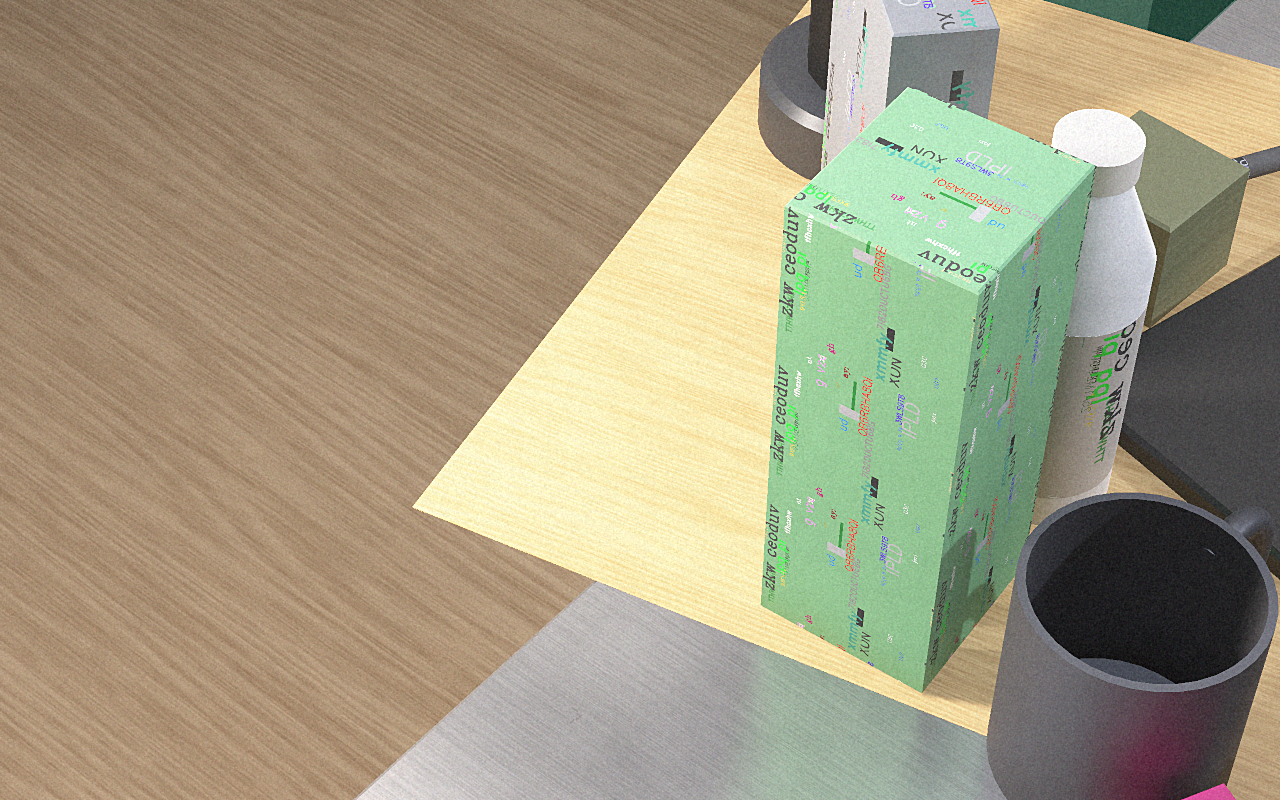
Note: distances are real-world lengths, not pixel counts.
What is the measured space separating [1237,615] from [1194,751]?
5.4 cm

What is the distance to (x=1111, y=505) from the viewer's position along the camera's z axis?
29.86 inches

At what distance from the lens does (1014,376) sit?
73.9cm

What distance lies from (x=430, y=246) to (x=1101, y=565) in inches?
58.12

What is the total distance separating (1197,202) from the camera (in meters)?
0.910

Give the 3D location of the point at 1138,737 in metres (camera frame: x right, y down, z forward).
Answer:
(0.153, 0.104, 0.719)

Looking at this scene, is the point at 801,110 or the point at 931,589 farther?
the point at 801,110

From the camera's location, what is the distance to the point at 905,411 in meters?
0.725

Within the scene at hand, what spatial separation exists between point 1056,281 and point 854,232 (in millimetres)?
79

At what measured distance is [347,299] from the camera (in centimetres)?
214.9

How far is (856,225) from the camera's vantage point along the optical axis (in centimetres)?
69.5

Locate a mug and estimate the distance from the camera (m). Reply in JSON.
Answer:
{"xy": [1137, 624], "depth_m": 0.800}

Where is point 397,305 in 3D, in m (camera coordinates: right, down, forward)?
(-0.222, -0.087, 2.143)

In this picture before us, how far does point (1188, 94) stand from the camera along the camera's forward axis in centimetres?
104.4

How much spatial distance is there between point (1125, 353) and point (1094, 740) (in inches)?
5.92

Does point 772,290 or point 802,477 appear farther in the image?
point 772,290

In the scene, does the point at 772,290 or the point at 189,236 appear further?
the point at 189,236

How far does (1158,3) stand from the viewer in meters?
2.451
